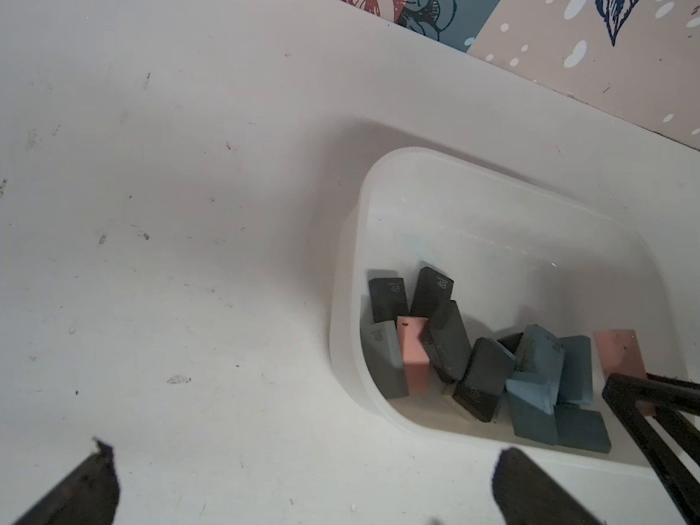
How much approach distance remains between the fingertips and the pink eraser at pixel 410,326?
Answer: about 5.7in
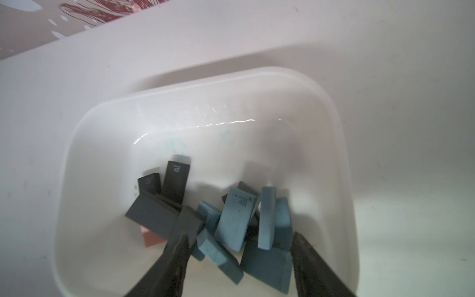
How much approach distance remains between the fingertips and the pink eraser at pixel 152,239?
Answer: about 2.1in
